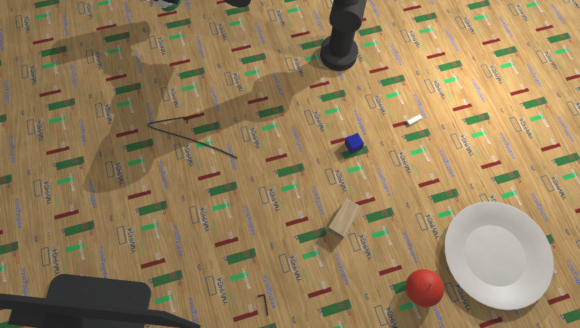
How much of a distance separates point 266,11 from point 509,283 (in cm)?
93.9

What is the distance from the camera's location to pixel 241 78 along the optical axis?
48.70 inches

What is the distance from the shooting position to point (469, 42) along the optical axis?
1303mm

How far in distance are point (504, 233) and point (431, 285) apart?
0.839 feet

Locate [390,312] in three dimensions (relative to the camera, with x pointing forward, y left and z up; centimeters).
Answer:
(102.1, -22.1, -32.6)

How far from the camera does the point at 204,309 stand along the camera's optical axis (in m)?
1.012

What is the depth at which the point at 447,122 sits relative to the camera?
3.952 feet

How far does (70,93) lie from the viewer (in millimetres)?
1205

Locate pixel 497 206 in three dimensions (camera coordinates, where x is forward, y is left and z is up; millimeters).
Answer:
(1099, -489, -101)

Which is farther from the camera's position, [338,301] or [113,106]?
[113,106]

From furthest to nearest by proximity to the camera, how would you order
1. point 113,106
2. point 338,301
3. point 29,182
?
point 113,106, point 29,182, point 338,301

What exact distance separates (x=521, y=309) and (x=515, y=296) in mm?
34

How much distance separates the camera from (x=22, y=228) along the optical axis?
106.8 cm

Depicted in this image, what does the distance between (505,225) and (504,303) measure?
0.185 m

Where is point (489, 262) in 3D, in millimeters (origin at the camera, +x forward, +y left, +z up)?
(1066, -456, -224)

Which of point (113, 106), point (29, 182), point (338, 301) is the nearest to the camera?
point (338, 301)

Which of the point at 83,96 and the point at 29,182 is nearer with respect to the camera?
the point at 29,182

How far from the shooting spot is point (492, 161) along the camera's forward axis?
1.166 metres

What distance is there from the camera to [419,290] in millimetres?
974

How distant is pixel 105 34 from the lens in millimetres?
1277

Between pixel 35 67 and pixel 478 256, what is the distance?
1.208 m

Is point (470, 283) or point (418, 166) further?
point (418, 166)

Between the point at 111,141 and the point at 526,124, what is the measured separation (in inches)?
41.71
